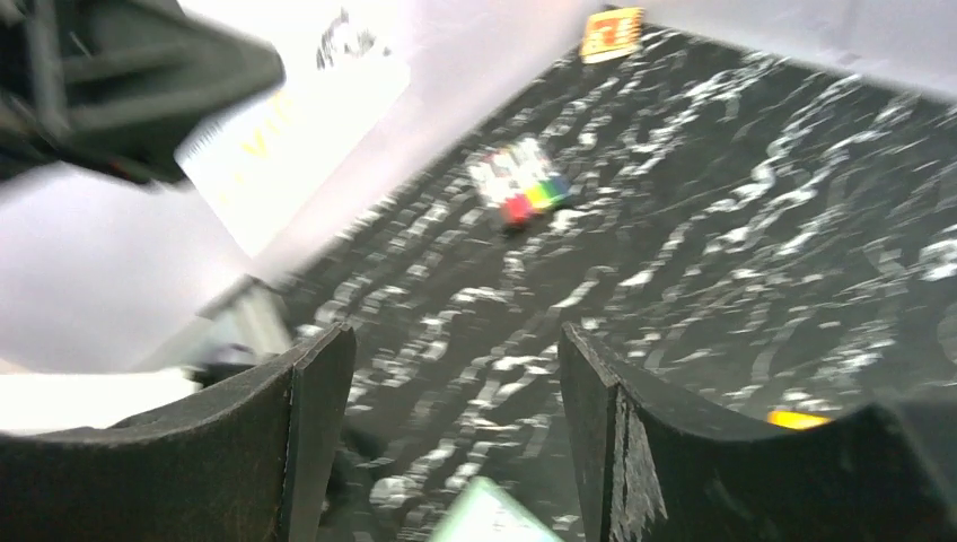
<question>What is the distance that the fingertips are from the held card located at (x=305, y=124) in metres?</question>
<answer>0.090</answer>
